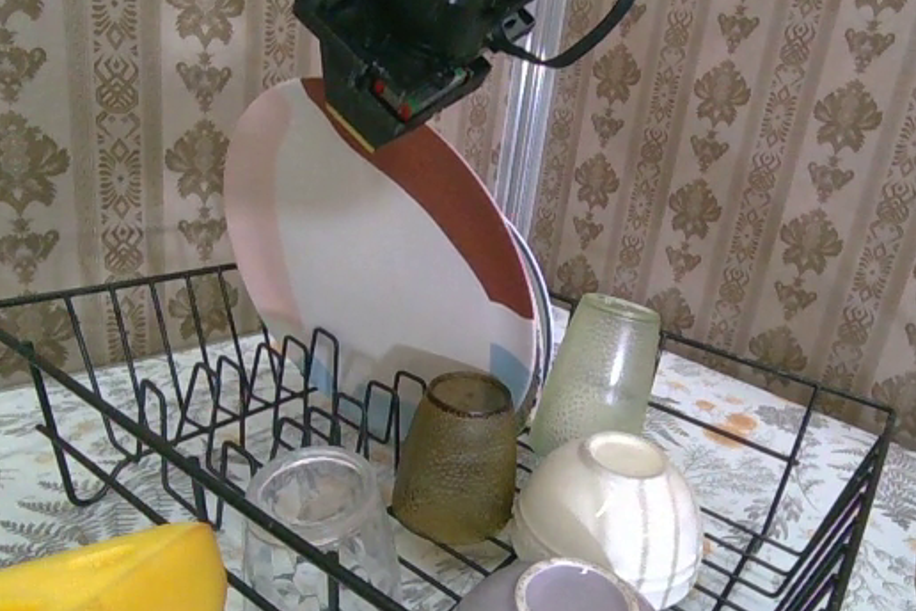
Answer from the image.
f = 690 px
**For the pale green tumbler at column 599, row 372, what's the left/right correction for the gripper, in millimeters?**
Right by 28 millimeters

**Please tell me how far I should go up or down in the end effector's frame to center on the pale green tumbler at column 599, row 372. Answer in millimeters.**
Down by 177 millimeters

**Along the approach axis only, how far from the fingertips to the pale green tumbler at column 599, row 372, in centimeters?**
Roughly 33.2 centimeters

